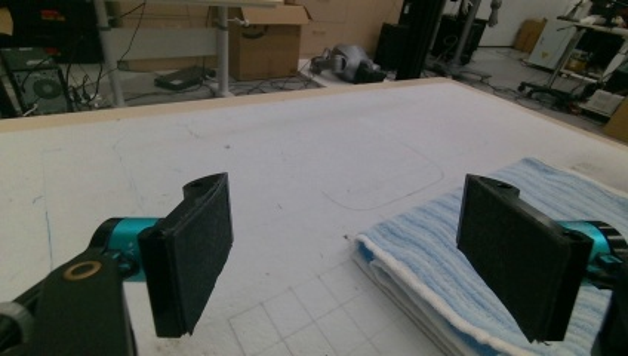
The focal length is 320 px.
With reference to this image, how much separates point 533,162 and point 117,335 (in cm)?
41.1

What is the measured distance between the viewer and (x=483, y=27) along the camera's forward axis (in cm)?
327.2

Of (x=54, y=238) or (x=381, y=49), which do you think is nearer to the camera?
(x=54, y=238)

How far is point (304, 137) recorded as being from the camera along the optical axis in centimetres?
35.9

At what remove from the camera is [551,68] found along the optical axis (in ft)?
11.258

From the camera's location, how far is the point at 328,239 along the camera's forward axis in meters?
0.230

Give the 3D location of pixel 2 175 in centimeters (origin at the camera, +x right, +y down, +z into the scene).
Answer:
(-23.5, -0.2, 24.0)

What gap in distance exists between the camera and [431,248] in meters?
0.231

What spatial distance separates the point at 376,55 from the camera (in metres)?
3.050

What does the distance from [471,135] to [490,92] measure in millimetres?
2971

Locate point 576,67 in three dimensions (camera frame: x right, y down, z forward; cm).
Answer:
(263.1, -110.7, 319.5)

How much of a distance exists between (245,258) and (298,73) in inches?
100.62

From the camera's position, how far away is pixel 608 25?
9.456 feet

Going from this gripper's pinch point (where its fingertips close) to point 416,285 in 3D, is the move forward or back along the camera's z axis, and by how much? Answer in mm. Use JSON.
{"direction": "forward", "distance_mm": 77}

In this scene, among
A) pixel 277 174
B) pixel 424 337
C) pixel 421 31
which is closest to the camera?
pixel 424 337

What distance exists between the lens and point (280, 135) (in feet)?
1.161

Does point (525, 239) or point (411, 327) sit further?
point (411, 327)

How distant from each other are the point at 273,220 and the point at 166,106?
9.17 inches

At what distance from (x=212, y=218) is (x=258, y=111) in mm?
330

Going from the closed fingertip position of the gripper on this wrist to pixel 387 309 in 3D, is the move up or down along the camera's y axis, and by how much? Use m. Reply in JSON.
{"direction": "down", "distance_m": 0.070}

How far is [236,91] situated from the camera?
2.178 meters

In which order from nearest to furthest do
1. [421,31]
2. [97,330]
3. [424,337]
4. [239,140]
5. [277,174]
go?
[97,330] < [424,337] < [277,174] < [239,140] < [421,31]

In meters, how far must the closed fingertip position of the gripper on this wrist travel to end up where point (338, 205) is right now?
0.152

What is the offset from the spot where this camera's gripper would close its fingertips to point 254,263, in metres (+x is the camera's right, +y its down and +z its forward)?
(-0.048, 0.046, 0.090)

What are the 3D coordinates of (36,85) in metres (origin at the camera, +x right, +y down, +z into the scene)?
(-1.077, -0.359, 1.237)

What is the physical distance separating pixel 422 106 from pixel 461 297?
0.363 m

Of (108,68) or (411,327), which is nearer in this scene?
(411,327)
